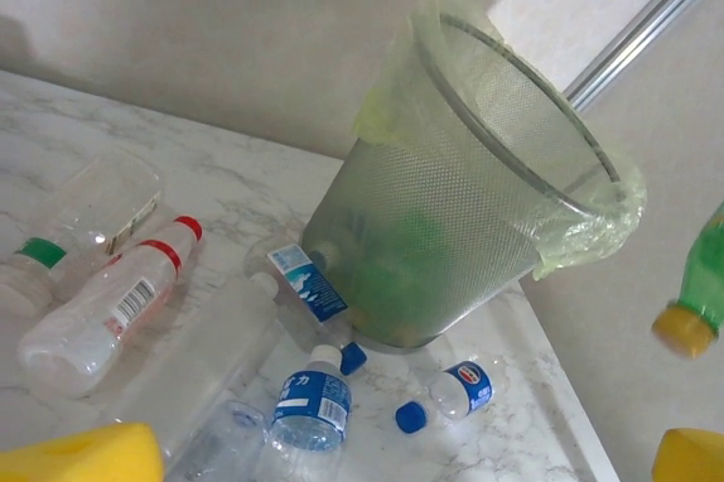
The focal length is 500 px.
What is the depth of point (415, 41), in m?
0.392
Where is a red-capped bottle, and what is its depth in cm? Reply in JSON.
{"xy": [107, 300], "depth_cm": 36.4}
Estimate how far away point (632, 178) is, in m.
0.504
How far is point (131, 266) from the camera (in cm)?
39.4
